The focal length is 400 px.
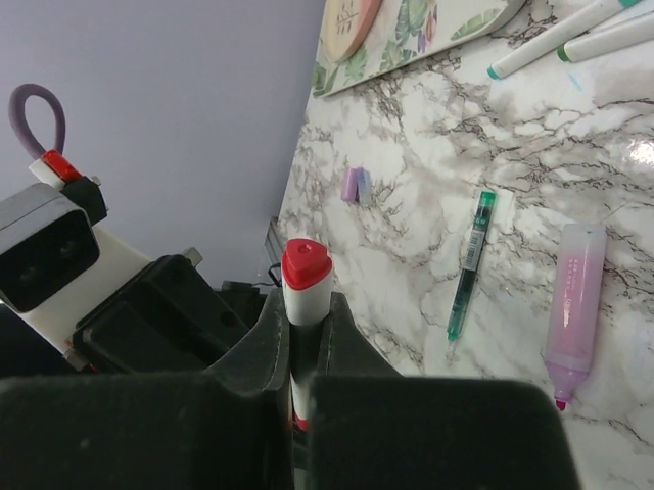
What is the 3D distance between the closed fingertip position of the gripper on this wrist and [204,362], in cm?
7.5

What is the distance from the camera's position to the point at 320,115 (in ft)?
2.180

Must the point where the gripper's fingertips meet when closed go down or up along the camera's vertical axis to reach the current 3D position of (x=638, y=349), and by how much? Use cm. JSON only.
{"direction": "down", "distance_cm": 3.1}

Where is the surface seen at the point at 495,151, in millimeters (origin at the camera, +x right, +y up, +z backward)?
(123, 71, -297)

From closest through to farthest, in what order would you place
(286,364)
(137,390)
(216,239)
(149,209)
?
(137,390), (286,364), (149,209), (216,239)

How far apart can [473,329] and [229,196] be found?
2.055ft

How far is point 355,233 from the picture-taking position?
1.624ft

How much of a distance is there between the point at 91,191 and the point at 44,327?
0.063m

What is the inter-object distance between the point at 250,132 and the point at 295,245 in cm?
71.5

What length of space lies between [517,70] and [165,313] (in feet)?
0.927

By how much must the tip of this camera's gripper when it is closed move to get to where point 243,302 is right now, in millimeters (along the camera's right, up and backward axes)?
(-116, -59, -420)

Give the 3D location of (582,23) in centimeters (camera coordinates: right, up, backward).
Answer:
(15.0, 13.2, -23.5)

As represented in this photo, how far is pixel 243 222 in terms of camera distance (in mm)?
850

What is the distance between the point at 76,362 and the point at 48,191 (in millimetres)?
75

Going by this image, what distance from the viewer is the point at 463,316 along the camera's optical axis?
0.305 metres

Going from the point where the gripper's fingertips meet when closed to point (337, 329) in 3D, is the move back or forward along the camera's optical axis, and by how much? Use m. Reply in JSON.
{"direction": "back", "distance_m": 0.045}

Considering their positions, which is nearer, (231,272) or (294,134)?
(294,134)

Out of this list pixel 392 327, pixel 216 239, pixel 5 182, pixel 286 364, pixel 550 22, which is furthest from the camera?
pixel 216 239

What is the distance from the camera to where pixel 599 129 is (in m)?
0.226

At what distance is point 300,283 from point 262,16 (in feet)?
2.354

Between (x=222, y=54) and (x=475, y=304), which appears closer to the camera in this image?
(x=475, y=304)

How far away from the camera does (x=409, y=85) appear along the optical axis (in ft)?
1.374

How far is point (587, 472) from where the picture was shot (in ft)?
0.687

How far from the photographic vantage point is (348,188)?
0.490 m

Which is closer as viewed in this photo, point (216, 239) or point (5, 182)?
point (5, 182)

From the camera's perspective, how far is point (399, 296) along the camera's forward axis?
15.37 inches

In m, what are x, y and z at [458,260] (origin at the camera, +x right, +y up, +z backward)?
(0.103, -0.011, -0.321)
